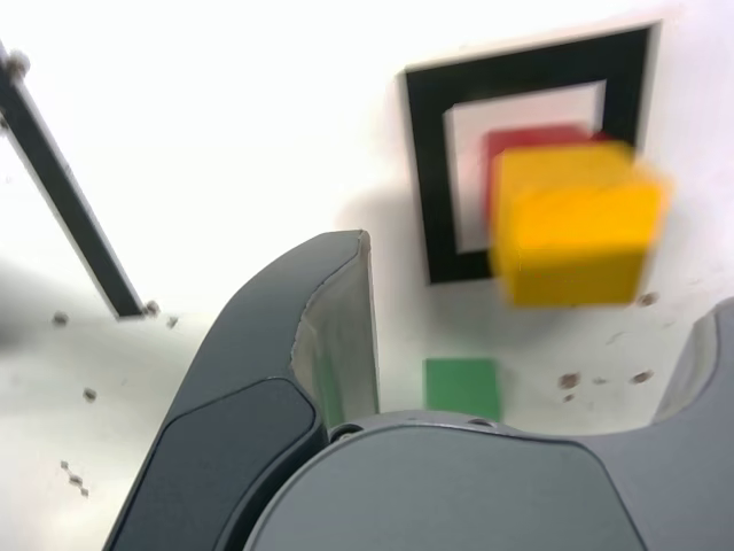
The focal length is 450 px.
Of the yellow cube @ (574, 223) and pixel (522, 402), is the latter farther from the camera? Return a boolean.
true
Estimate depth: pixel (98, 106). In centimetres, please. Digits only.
20.4
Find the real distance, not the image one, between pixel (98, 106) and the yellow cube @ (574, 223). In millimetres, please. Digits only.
208
